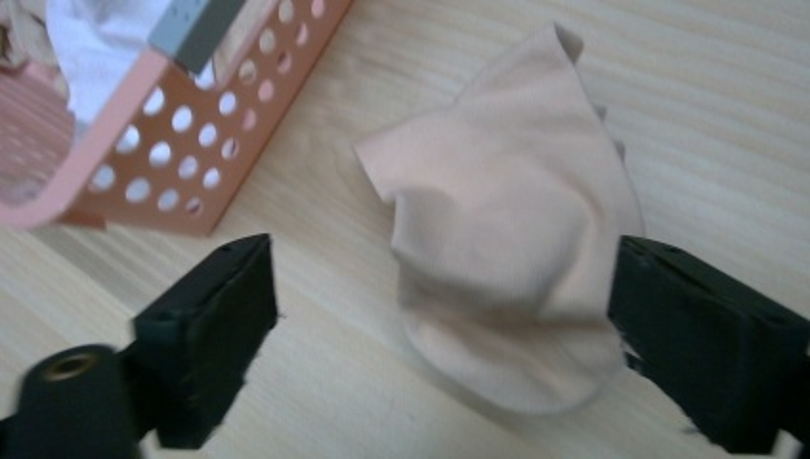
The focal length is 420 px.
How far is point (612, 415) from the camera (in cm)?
15.4
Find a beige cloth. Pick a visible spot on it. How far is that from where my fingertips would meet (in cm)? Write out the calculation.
Where the fingertips would meet: at (437, 253), depth ≈ 11.2 cm
Beige cloth: at (495, 171), depth ≈ 16.5 cm
Forward = object depth - fingertip depth = 16.5 - 11.2 = 5.3 cm
Right of the fingertips ≈ 2.8 cm
Down from the fingertips ≈ -3.0 cm
Distance = √(forward² + right² + down²) = √(5.3² + 2.8² + (-3.0)²) = 6.7 cm
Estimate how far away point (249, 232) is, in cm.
19.6
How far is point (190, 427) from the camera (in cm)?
6.4
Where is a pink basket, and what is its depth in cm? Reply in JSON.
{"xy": [153, 173], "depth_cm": 14.7}
